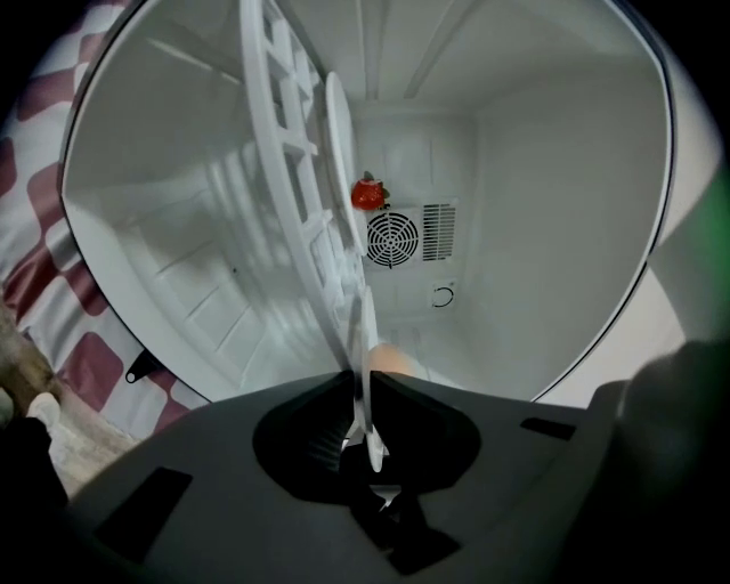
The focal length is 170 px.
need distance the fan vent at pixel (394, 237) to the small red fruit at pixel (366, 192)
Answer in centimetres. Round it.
9 centimetres.
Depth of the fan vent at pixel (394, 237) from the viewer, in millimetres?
230 millimetres.
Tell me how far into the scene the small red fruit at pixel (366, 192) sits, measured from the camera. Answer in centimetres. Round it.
15 centimetres.
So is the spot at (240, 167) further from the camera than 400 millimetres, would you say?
No.
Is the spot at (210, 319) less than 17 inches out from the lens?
Yes.
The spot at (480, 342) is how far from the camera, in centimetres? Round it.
23 centimetres.
